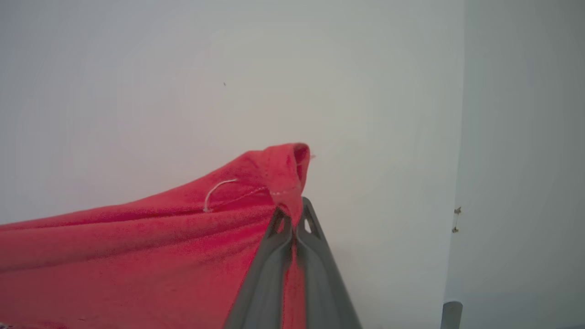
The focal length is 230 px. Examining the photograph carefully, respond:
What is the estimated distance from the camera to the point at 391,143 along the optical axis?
36.7cm

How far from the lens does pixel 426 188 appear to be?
38.0 centimetres

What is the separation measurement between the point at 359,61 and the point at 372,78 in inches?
1.33

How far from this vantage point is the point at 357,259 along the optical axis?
38.0cm

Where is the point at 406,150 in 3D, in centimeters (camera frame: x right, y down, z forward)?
(18.8, -2.3, 36.9)

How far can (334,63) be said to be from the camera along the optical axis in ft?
1.130

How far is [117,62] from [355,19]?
14.64 inches

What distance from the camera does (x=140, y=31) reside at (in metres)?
0.334

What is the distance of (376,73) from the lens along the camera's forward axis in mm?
349

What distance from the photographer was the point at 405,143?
367 mm

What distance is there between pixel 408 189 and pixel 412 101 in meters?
0.145

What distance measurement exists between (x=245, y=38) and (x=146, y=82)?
6.62 inches

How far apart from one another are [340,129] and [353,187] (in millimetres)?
97

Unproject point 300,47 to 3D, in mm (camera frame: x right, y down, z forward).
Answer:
(13, -176, 338)

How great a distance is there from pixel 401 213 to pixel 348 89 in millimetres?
224

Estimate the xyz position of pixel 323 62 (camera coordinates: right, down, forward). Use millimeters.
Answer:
(49, -156, 344)

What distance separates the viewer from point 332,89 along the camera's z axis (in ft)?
1.156

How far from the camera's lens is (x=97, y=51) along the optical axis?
0.342 meters
